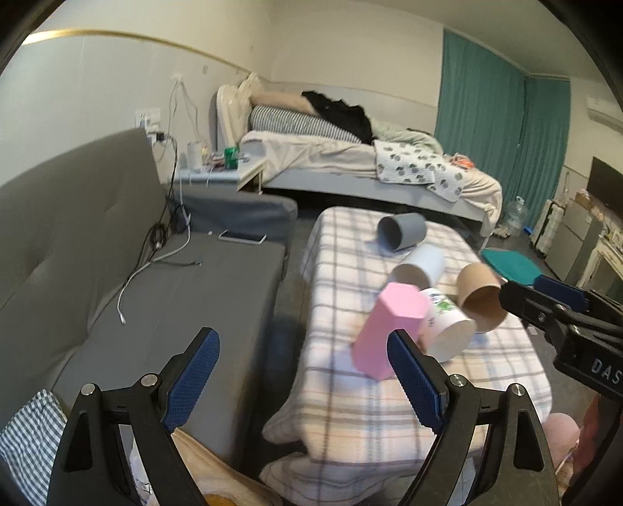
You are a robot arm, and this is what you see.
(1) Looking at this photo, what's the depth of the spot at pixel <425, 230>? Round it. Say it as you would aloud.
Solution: Forty-six centimetres
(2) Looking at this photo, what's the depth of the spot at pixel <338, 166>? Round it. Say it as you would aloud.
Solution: One hundred forty-two centimetres
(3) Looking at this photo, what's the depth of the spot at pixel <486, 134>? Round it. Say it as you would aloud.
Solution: Two hundred twenty-one centimetres
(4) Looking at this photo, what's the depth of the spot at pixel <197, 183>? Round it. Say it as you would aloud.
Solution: One hundred centimetres
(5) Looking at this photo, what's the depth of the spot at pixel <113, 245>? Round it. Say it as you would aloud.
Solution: Fifty-four centimetres
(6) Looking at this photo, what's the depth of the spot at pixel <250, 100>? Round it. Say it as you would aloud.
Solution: One hundred fifty-one centimetres
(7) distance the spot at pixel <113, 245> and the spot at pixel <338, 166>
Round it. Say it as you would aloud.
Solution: One hundred thirty-one centimetres
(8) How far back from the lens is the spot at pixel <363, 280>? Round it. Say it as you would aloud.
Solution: Thirty-eight centimetres
